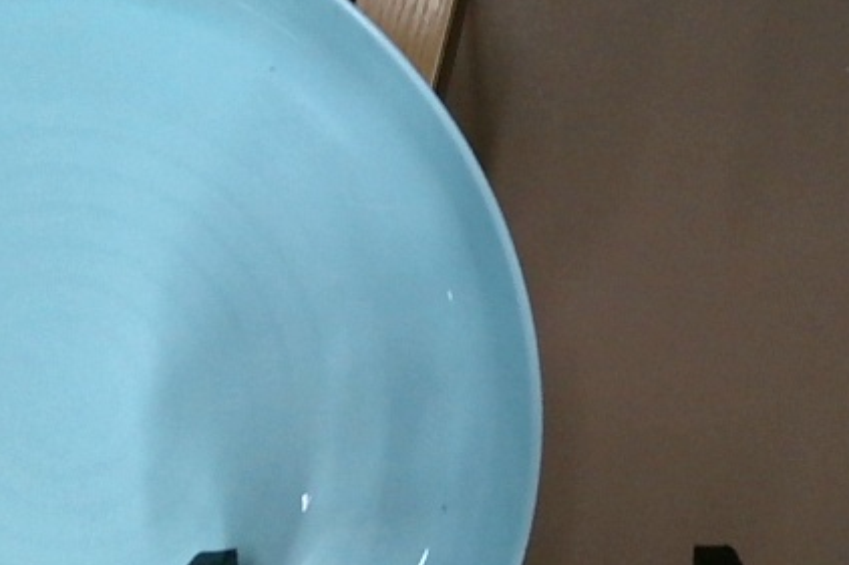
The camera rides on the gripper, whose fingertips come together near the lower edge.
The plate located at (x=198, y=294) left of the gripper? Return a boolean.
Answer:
True
